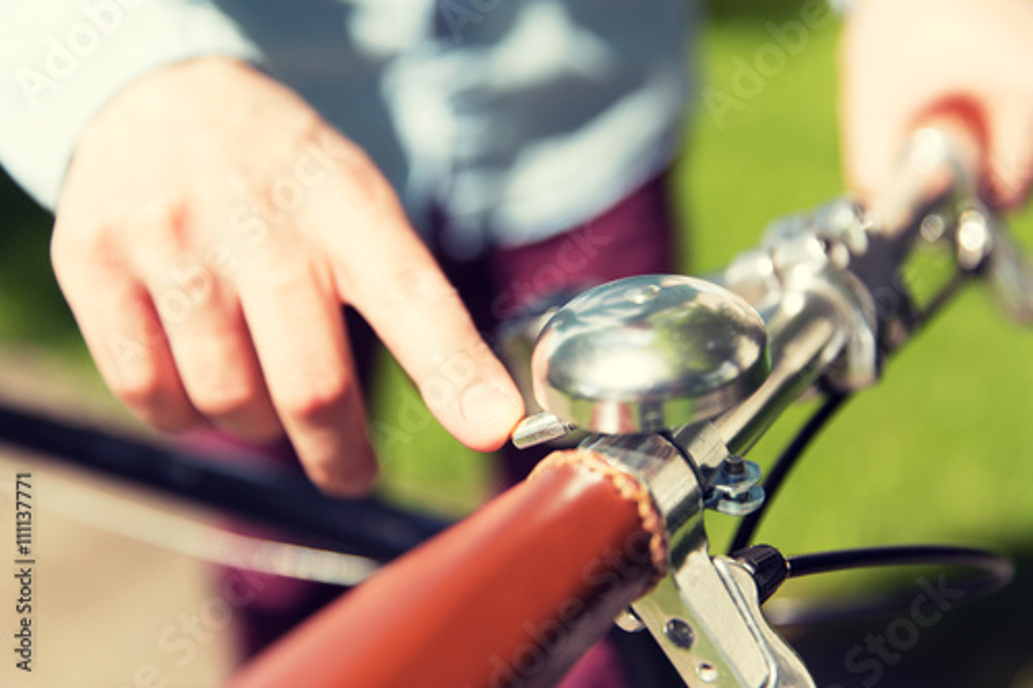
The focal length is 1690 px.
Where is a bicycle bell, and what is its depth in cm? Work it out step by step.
Position in the image: (649, 354)
Endpoints: (531, 372), (765, 337)
Apparent size = √((765 − 531)² + (372 − 337)²) = 237 px
True size ≈ 5.4 cm
Depth = focal length × true size / apparent size = 1690 × 5.4 / 237 = 38.5 cm
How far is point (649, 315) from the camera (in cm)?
39.0
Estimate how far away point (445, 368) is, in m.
0.42
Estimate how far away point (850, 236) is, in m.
0.54
